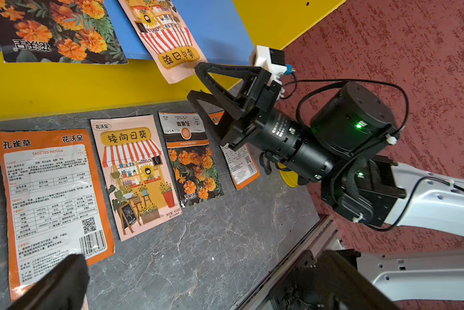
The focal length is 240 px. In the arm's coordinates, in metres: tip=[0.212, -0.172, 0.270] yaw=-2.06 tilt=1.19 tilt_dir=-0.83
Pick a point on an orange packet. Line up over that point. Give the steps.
Orange packet: at (57, 216)
Where the gripper would land: (48, 288)
Gap right in the picture: about -0.013 m (as if seen from straight overhead; perspective puts the point's pixel right of the landing spot)
Gap up in the picture: about 0.070 m
Picture right, in the arm's axes = (cos(yaw), sin(yaw)) = (cos(-2.06), sin(-2.06)) = (-0.470, -0.883)
Picture up, in the arm's axes = (-sin(yaw), cos(yaw)) = (0.883, -0.470)
Move = gap right * picture right + gap up * picture up = -0.013 * (-0.470, -0.883) + 0.070 * (0.883, -0.470) = (0.068, -0.021) m
Goal = tip + move = (0.212, -0.172) + (0.068, -0.021) = (0.280, -0.193) m
Distance to move = sqrt(0.068^2 + (-0.021)^2) = 0.071 m
Lined up to begin with (within 0.02 m)? 0.071 >= 0.02, so no
